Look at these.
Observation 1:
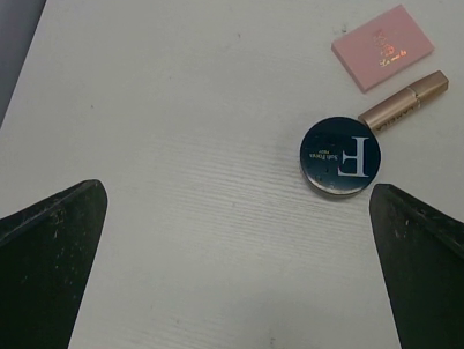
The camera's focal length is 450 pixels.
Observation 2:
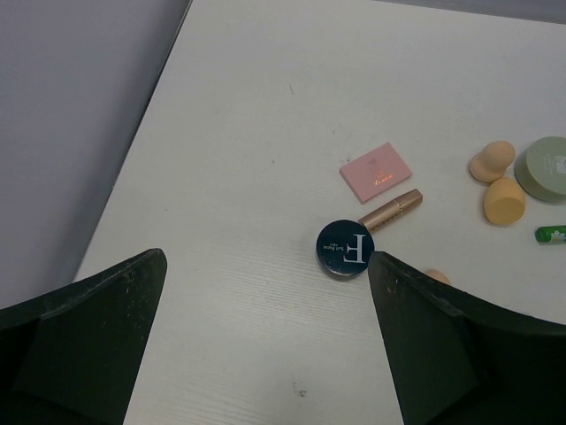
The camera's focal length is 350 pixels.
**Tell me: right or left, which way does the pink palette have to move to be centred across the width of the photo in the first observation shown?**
left

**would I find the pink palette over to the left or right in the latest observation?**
right

